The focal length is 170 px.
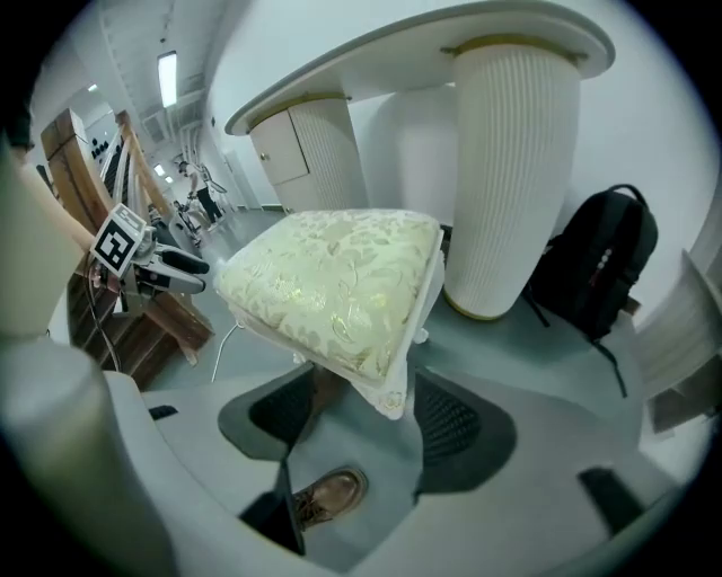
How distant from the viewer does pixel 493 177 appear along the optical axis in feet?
0.892

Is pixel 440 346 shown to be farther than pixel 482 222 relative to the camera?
Yes

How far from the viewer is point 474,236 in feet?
1.287

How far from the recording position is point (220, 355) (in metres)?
0.660

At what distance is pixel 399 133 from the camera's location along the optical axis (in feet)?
2.079

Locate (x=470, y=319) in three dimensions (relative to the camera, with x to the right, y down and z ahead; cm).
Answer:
(39.2, 12.1, 55.4)

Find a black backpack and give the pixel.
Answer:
(592, 265)

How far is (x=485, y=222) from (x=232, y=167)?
141.74 inches

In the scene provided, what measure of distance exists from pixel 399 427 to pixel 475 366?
11.39 inches

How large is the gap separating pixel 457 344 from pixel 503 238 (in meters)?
0.356

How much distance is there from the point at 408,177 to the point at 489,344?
853 millimetres

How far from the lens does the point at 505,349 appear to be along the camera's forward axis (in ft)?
1.455

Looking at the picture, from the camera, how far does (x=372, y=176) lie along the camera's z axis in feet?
3.016

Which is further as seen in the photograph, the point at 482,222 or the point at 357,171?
the point at 357,171

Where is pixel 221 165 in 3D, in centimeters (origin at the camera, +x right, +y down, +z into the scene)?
(-278.0, -238.4, 233.3)

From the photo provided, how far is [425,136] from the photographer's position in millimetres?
581

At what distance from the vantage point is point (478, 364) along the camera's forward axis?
444mm

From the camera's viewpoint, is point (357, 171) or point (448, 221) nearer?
point (357, 171)
